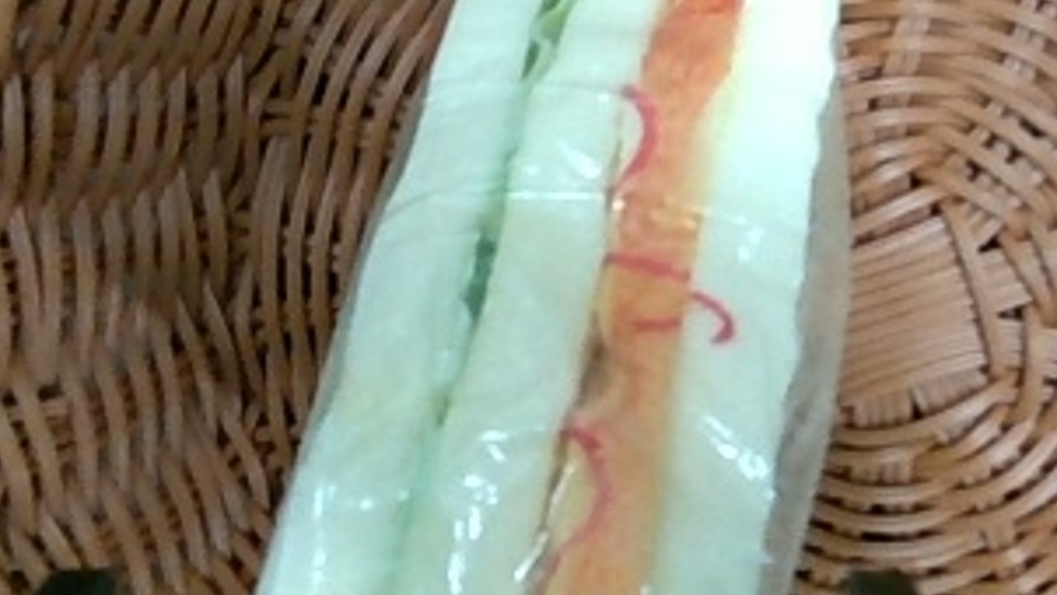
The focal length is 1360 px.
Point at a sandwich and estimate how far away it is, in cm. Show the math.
Location: (554, 393)
Opposite edges: (334, 352), (819, 462)
Span in the image = √((819 - 334)² + (462 - 352)²) = 497 px
Actual span ≈ 5.5 cm
Distance from the camera = focal length × actual span / span in the image = 1360 × 5.5 / 497 = 15.1 cm
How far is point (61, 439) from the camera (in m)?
0.213
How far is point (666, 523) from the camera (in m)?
0.135
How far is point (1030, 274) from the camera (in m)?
0.221
